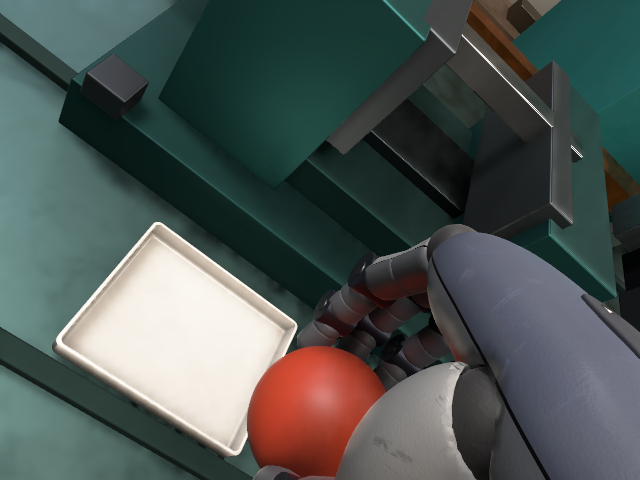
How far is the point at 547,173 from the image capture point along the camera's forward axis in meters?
0.423

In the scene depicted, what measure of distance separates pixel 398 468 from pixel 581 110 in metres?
0.595

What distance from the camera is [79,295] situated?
1.242 feet

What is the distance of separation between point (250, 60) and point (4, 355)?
0.267 meters

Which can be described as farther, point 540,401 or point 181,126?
point 181,126

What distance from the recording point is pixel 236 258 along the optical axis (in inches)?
18.74

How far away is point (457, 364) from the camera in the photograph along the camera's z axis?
10.2cm

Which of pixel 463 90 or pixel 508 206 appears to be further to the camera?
pixel 463 90

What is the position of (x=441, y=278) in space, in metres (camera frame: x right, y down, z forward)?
(0.030, 0.010, 0.122)

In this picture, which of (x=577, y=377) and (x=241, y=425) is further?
(x=241, y=425)

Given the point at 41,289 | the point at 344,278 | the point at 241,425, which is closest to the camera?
the point at 41,289

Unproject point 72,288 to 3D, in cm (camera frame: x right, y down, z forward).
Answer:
(-19.2, 3.8, 37.8)

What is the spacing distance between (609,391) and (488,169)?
18.62 inches

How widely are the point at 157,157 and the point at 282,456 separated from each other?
0.318 meters

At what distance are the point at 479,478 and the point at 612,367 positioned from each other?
0.031 m

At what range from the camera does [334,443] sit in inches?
6.36

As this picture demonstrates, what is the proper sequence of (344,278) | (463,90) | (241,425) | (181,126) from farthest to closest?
(463,90) → (344,278) → (181,126) → (241,425)

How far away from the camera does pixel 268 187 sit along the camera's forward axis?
1.501 ft

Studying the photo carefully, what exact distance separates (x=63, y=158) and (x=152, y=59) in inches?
4.66

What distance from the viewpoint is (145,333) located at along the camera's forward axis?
0.392 m

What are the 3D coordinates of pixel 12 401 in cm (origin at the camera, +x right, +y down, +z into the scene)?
(-20.5, 10.8, 32.6)

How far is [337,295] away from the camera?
0.189 meters

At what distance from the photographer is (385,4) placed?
0.309m
